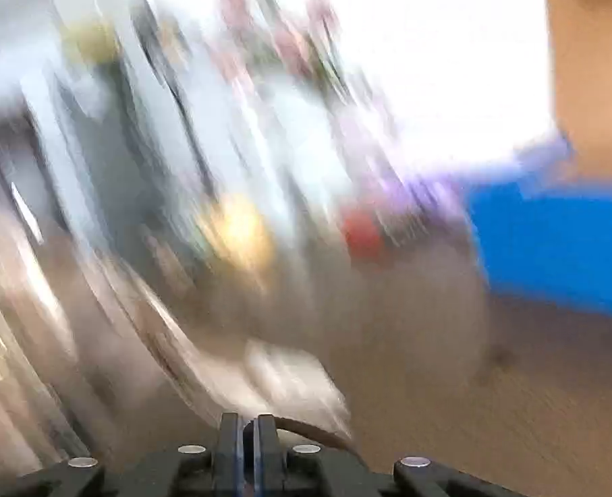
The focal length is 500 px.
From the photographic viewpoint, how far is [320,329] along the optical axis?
0.567m

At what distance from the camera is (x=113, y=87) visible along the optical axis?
9.041 ft

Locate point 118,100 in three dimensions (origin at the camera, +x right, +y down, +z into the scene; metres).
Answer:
(-1.105, -0.922, 2.775)

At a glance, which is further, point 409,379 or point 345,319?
point 345,319

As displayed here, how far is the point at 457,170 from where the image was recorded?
2.661 ft

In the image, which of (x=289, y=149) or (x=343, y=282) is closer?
(x=343, y=282)

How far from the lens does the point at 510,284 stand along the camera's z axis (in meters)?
0.490

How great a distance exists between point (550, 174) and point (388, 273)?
0.842ft

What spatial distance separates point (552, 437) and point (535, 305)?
0.612 feet

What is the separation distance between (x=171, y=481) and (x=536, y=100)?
814mm

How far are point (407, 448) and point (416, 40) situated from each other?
80.6cm

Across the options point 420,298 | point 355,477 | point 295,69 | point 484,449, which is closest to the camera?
point 355,477

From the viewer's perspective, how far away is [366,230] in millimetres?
799

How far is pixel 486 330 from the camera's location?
0.449 m

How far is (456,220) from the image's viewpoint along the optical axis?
2.600 ft

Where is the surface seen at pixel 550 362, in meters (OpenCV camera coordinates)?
(0.204, 0.088, 0.368)

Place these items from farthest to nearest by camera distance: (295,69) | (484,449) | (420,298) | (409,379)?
(295,69), (420,298), (409,379), (484,449)

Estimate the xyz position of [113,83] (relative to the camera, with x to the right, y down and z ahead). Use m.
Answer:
(-1.137, -1.026, 2.753)

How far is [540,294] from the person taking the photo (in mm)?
461

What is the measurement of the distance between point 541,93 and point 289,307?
0.523 meters

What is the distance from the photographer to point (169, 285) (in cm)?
97.5

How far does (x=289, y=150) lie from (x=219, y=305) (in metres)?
0.435

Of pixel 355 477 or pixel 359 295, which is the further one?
pixel 359 295
